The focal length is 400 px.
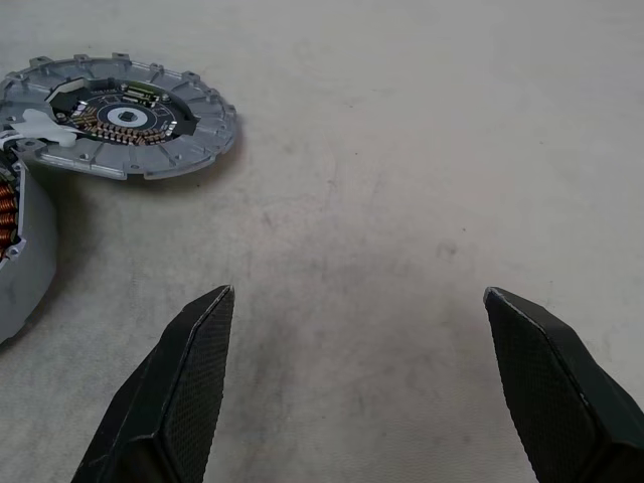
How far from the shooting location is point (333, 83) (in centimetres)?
24.3

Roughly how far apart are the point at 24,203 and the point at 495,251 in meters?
0.181

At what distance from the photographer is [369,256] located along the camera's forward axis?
167 mm

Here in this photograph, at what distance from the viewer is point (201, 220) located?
0.525ft

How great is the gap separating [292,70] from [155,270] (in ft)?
0.524

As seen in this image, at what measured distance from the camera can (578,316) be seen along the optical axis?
0.545 ft

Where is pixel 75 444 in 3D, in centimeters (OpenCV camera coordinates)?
(-6.6, 5.6, 10.7)

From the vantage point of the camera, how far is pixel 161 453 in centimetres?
6.0

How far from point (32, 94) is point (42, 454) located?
0.425 feet

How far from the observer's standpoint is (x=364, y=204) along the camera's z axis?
0.184 meters

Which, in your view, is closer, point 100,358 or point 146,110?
point 100,358

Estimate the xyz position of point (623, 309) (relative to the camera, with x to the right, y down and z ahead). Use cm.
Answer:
(13.5, 3.0, 17.4)

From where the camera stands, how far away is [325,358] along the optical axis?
0.138 m

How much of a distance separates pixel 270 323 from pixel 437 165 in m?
0.128

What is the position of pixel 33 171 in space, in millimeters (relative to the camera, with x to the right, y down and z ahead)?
(-118, -29, 164)

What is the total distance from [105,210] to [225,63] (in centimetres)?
12.9

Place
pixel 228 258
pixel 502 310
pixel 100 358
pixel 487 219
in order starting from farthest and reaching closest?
pixel 487 219 > pixel 228 258 > pixel 100 358 > pixel 502 310

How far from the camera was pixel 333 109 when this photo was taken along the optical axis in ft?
0.745

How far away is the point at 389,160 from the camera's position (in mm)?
207

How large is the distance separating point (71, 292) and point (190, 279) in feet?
0.126

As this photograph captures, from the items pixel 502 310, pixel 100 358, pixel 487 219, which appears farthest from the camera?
pixel 487 219

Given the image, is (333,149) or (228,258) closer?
(228,258)

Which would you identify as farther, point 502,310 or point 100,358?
point 100,358
